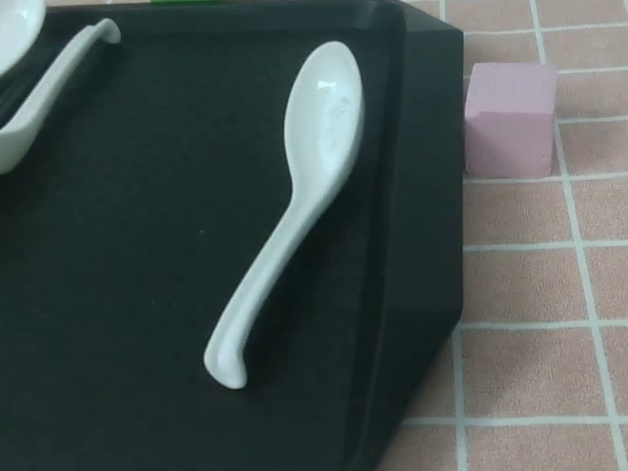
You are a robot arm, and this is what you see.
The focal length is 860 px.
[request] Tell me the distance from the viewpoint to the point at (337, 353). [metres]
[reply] 0.306 metres.
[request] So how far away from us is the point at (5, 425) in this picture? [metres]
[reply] 0.308 metres.
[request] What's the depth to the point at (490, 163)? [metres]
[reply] 0.359 metres.
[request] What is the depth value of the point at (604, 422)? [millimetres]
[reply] 269 millimetres.
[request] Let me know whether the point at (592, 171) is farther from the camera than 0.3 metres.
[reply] Yep.
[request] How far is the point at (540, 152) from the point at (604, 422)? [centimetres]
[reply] 12.5 centimetres.
